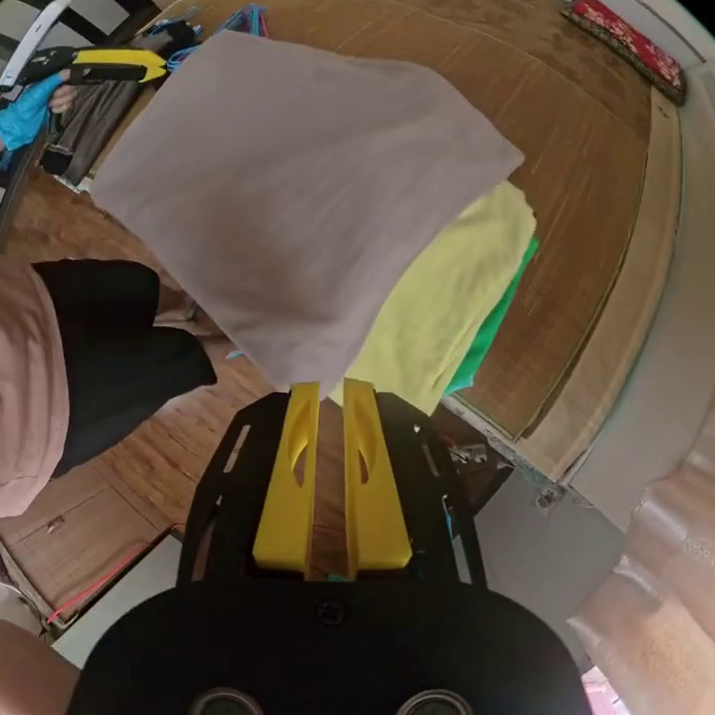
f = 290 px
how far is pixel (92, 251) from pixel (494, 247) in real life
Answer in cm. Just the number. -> 183.0
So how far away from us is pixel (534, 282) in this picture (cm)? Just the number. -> 59.1
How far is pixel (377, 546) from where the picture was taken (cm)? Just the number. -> 5.8
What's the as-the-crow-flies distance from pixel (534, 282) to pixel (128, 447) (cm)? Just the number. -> 217.1
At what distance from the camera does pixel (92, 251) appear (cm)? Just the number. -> 109.6
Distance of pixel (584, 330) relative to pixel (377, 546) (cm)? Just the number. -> 78.5
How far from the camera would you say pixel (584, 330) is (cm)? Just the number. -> 59.6
